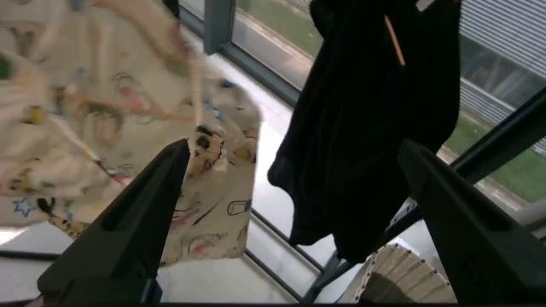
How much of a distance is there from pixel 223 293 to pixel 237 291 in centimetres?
5.0

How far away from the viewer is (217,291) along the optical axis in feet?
3.285

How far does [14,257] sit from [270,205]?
2.914ft

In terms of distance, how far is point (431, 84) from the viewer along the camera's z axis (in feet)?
1.404

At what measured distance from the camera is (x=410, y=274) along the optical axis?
0.757 meters

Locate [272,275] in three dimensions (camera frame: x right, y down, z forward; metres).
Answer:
(0.000, 0.479, 1.078)

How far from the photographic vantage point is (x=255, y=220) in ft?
3.997

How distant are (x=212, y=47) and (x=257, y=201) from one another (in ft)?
3.771

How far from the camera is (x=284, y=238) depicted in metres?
1.190

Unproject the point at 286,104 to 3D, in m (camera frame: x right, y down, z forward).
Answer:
(0.088, -0.313, 1.769)

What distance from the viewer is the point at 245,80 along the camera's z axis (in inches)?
71.25

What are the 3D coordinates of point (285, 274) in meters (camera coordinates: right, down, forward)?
(0.051, 0.481, 1.099)

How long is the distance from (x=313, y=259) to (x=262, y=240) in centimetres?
22.7

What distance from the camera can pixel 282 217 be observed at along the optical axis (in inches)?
49.64

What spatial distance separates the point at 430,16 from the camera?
0.408 m

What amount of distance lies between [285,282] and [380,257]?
45.2cm

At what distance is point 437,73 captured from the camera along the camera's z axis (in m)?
0.422

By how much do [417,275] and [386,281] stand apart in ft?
0.371
